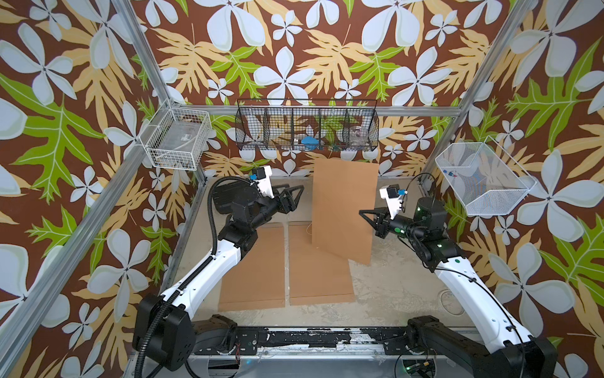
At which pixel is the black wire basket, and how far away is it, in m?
(313, 125), 1.011 m
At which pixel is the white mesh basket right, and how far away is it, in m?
(480, 173), 0.866 m
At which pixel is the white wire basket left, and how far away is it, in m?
(185, 130), 0.923 m
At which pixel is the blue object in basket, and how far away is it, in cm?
(310, 143), 95.4 cm
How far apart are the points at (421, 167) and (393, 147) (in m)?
0.22
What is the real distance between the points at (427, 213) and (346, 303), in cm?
46.6
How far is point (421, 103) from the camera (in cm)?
94.8
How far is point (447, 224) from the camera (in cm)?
107.6
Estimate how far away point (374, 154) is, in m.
1.16
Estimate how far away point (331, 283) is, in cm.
88.9
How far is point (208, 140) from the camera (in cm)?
109.5
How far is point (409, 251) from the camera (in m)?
0.97
